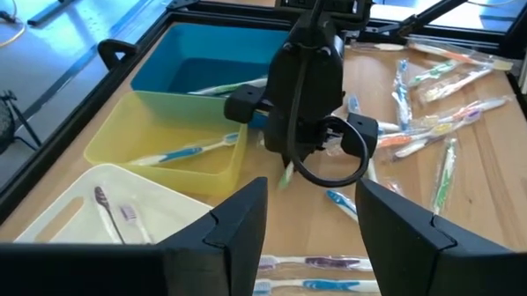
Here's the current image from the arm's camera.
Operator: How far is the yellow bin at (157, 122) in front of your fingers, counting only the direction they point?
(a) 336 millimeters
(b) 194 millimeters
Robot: a
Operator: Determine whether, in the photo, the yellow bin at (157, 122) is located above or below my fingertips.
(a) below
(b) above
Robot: b
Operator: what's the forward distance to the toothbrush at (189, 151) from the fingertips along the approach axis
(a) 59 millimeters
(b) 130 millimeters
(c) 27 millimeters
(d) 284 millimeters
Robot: d
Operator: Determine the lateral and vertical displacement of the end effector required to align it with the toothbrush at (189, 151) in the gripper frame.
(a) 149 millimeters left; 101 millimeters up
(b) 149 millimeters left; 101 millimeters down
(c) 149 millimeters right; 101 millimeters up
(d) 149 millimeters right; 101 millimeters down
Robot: b
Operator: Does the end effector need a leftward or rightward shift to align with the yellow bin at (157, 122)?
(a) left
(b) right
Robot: a
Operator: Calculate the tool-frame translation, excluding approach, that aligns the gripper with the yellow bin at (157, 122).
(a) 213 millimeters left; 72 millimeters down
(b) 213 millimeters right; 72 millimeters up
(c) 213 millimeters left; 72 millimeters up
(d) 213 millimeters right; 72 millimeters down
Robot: a
